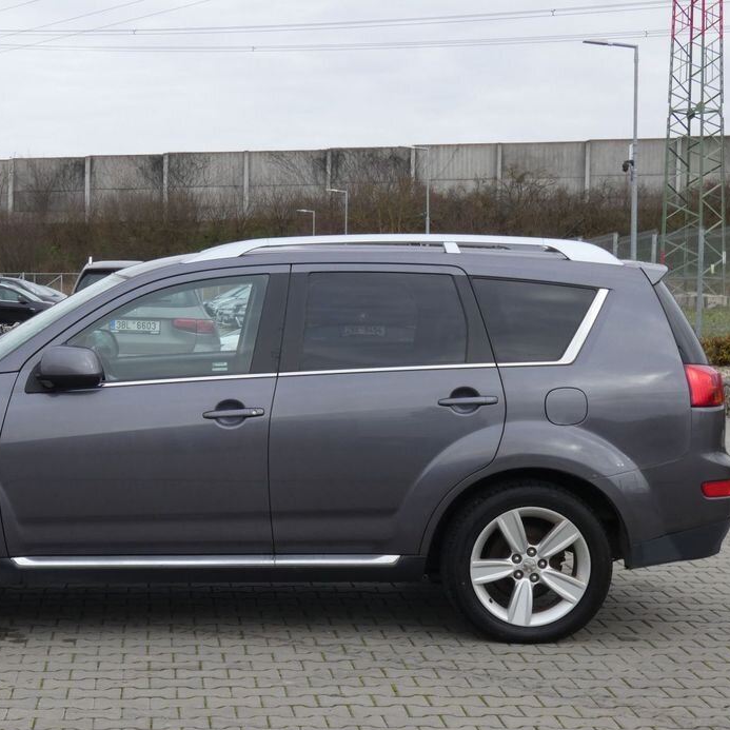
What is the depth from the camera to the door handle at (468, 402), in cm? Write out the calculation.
Edges: (438, 404), (498, 401)
Real span across the view ≈ 24.6 cm
Span in pixels = √((498 - 438)² + (404 - 401)²) = 60 px
Focal length ≈ 1650 px
Depth = focal length · real span / span in pixels = 1650 · 24.6 / 60 = 676.5 cm
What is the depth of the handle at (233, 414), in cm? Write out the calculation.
Edges: (203, 416), (264, 412)
Real span across the view ≈ 25.1 cm
Span in pixels = √((264 - 203)² + (416 - 412)²) = 61 px
Depth = focal length · real span / span in pixels = 1650 · 25.1 / 61 = 678.9 cm
